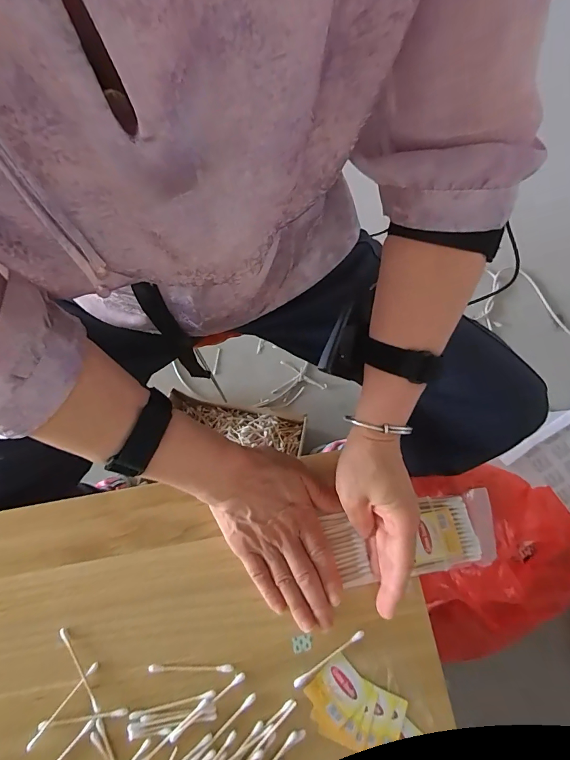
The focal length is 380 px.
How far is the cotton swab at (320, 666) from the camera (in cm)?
33.7
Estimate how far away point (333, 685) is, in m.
0.326
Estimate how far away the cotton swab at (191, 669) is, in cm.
33.1
